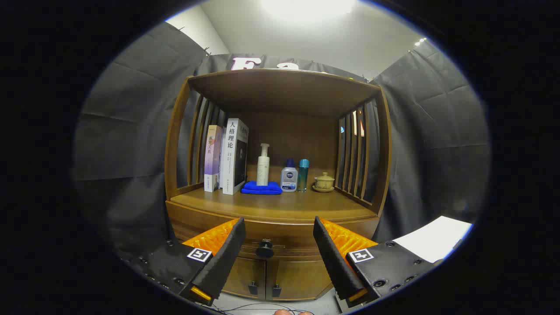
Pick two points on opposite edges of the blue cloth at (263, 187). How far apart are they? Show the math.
Physical span ~ 12.6 cm
Edges: (244, 187), (281, 188)
Span in pixels = sqrt((281 - 244)**2 + (188 - 187)**2) = 37 px
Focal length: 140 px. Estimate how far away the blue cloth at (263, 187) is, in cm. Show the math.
Distance from the camera = focal length * physical span / span in pixels = 140 * 12.6 / 37 = 47.7 cm
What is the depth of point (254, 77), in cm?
31.6
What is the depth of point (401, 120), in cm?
81.2
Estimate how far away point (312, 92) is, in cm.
39.0
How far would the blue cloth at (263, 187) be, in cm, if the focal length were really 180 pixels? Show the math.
Distance from the camera = focal length * physical span / span in pixels = 180 * 12.6 / 37 = 61.3 cm
